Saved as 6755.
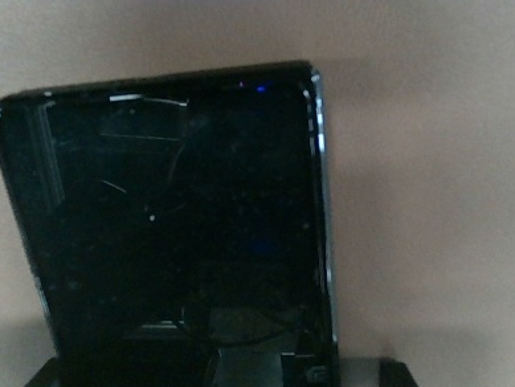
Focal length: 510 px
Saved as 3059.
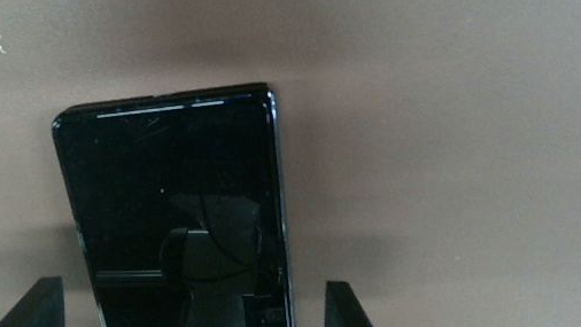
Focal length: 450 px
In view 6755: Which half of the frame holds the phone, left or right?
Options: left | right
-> left
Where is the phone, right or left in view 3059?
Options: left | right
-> left
